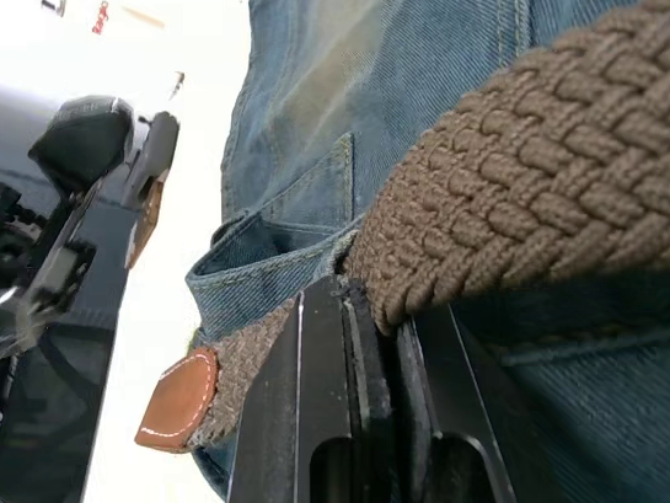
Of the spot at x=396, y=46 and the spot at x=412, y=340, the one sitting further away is the spot at x=396, y=46.
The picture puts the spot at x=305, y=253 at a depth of 14.5cm.
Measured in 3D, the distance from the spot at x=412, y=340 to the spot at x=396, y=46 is 14.5cm.
